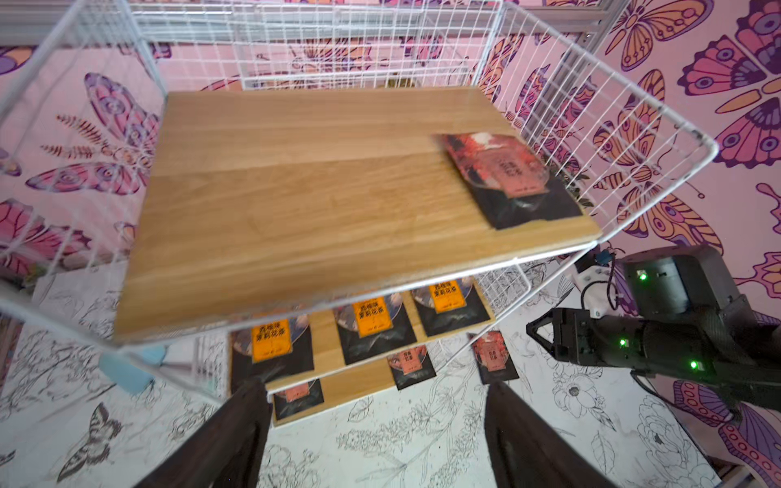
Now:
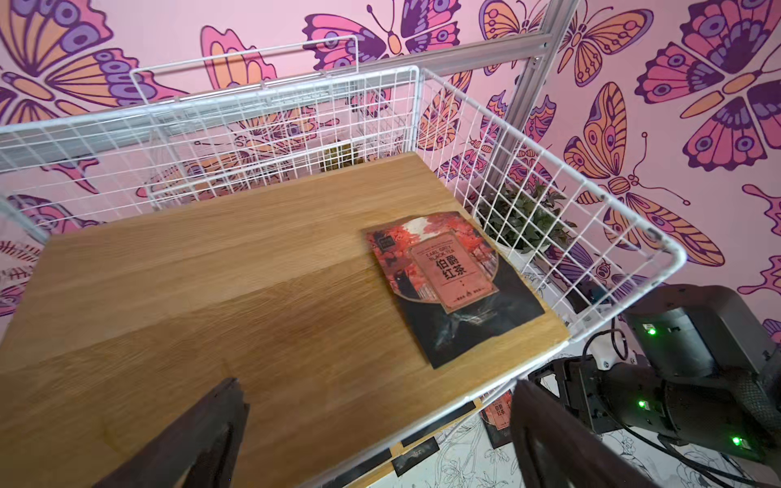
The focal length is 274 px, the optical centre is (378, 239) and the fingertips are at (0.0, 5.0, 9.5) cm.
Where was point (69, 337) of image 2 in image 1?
[206, 161]
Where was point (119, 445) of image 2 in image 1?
[262, 232]
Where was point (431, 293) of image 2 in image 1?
[495, 183]
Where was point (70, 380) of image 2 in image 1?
[216, 188]
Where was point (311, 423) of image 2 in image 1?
[403, 246]
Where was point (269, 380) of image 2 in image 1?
[368, 216]
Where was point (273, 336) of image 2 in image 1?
[368, 190]
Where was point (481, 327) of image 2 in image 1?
[533, 213]
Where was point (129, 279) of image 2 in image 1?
[245, 133]
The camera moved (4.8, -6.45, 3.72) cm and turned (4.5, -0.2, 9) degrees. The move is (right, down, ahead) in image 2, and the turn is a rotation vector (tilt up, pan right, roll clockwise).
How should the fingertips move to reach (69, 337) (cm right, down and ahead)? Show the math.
Same point in image 1: (206, 161)
Lens distortion: small
Corrected for the turn = (206, 161) rotated by (-4.5, 0.2, -9) degrees = (202, 211)
Shift in x = 202 - 69 = 133 px
Pixels from centre = 202 - 378 = -176 px
Depth = (focal length · move right - pixels from centre · move ahead) / shift = (274 · 4.8 - (-176) · 3.72) / 133 = (1315.2 - (-654.72)) / 133 = 1969.92 / 133 = 14.8 cm
Right of the camera ≈ -16.8 cm
Down from the camera ≈ 5.1 cm
From the fingertips = (right, down, depth) - fingertips = (-16.8, 5.1, 14.8) - (0.0, 5.0, 9.5) = (-16.8, 0.1, 5.3) cm
Between the fingers? no
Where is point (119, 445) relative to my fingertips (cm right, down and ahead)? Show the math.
Same point in image 1: (262, 232)
Lens distortion: small
Corrected for the turn = (262, 232) rotated by (-4.5, 0.2, -9) degrees = (265, 272)
Shift in y = 272 - 445 = -173 px
Pixels from centre = 272 - 239 = 33 px
Depth = (focal length · move down - pixels from centre · move ahead) / shift = (274 · (-6.45) - 33 · 3.72) / (-173) = (-1767.3 - 122.76) / (-173) = -1890.06 / (-173) = 10.9 cm
Right of the camera ≈ -10.3 cm
Down from the camera ≈ 7.8 cm
From the fingertips = (right, down, depth) - fingertips = (-10.3, 7.8, 10.9) - (0.0, 5.0, 9.5) = (-10.3, 2.8, 1.4) cm
Between the fingers? no
